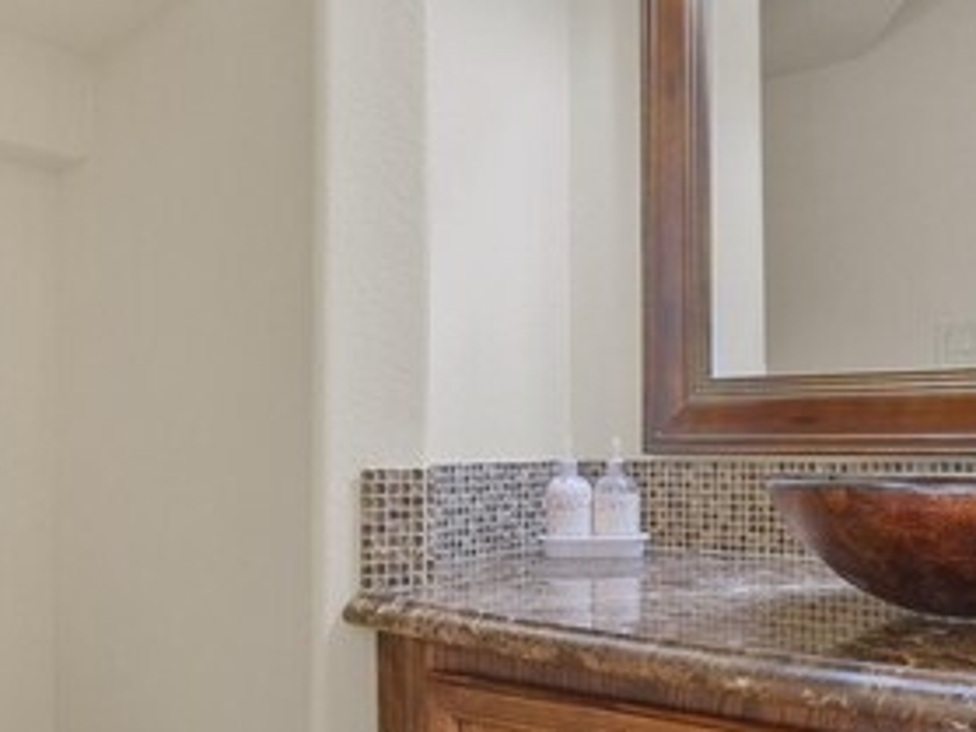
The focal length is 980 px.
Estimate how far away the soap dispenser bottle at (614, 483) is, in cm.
150.7
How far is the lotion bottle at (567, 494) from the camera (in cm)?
149.6
